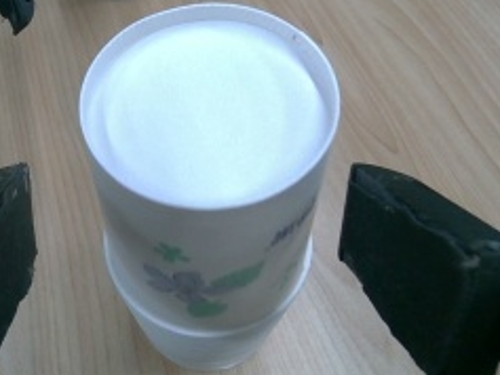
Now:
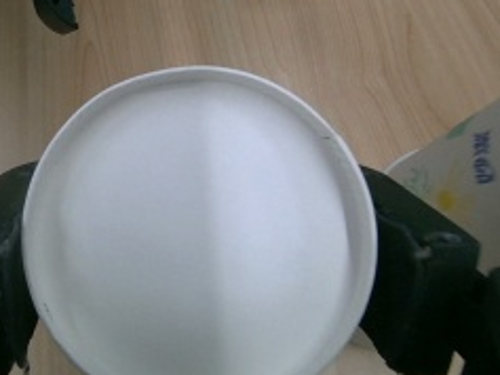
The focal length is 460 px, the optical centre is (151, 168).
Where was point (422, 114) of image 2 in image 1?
hidden
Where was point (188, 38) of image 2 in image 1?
[31, 90]
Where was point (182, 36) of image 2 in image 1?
[25, 89]
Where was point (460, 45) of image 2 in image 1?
hidden
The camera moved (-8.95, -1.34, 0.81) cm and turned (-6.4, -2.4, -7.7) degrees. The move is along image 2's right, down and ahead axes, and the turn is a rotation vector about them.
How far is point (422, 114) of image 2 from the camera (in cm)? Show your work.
Same point in image 1: hidden, so can't triangulate
Depth by eye ≈ 28.6 cm
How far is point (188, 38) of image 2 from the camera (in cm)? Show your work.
Same point in image 1: (31, 90)
Lens distortion: small
With the camera's turn undone = (31, 90) rotated by (6.4, 2.4, 7.7) degrees = (64, 23)
Disparity in x = 64 - 188 = -124 px
Pixels from centre = 64 - 151 = -87 px
Depth = (focal length * move right - pixels from centre * move ahead) / disparity = (460 * (-8.95) - (-87) * 0.81) / (-124) = (-4117 - (-70.47)) / (-124) = -4046.53 / (-124) = 32.6 cm
